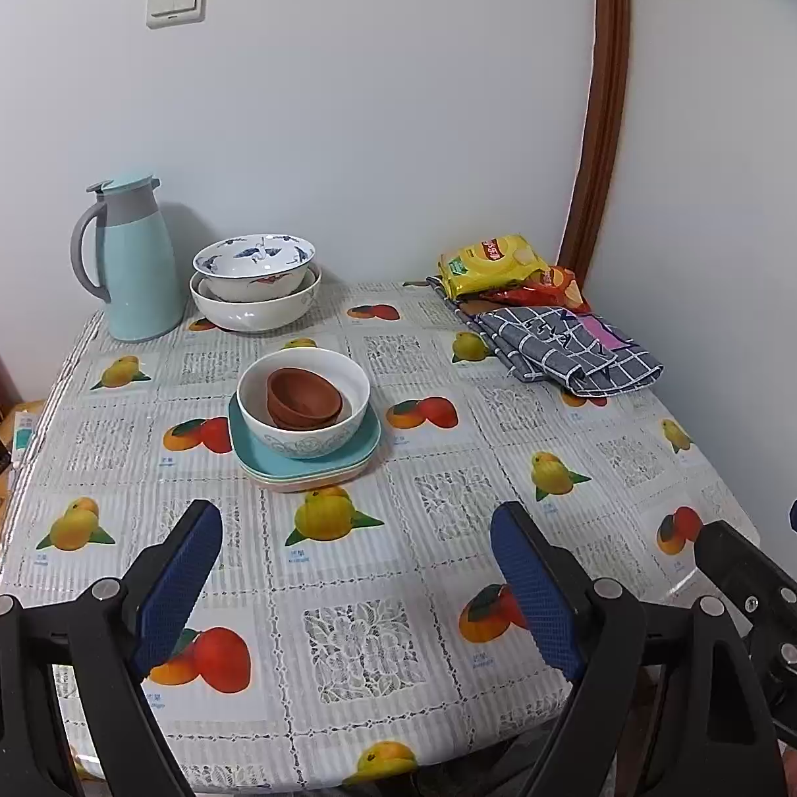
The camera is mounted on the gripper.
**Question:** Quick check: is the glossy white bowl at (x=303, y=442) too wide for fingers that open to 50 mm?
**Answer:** yep

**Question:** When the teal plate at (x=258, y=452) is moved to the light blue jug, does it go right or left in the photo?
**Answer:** left

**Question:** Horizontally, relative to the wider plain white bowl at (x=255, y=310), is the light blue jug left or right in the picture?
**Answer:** left

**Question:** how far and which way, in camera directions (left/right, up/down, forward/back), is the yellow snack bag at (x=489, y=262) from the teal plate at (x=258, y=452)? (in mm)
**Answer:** right: 321; up: 285; forward: 260

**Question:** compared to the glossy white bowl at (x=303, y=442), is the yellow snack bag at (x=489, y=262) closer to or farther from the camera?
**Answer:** farther

